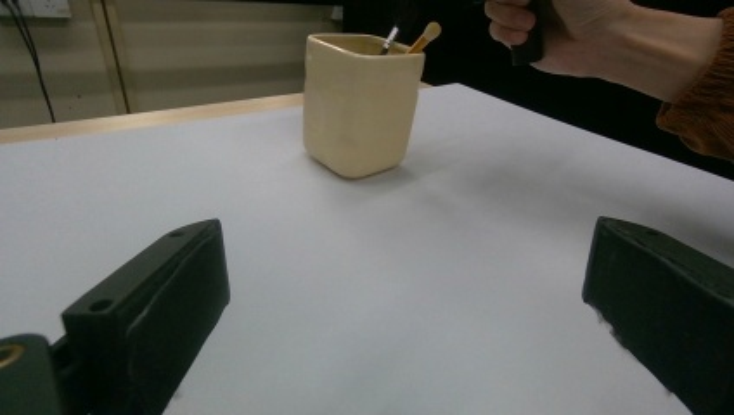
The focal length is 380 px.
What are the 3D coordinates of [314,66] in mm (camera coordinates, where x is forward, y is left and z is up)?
(313, 45, 118)

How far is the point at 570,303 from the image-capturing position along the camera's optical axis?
0.247m

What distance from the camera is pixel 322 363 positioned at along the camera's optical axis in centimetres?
18.8

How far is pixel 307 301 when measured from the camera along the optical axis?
220 mm

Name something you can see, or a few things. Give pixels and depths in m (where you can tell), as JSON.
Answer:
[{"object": "white tabletop", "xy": [433, 260], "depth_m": 0.267}, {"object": "rust-orange sleeve", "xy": [701, 95], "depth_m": 0.276}, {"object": "slim metal-tipped handle", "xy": [390, 38]}]

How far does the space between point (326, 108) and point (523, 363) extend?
9.32 inches

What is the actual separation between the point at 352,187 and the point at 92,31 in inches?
50.85

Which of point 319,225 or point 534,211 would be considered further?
point 534,211

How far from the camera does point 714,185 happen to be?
445 mm

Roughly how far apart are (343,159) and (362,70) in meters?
0.079

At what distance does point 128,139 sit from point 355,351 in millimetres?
307

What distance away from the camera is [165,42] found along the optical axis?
4.342 feet

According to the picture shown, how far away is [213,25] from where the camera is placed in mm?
1409

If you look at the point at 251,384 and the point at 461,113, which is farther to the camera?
the point at 461,113

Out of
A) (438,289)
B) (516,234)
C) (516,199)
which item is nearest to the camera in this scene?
(438,289)

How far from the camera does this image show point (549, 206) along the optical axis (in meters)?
0.354

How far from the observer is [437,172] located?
384 millimetres

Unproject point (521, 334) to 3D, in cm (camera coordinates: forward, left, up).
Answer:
(22.0, -9.1, -7.5)
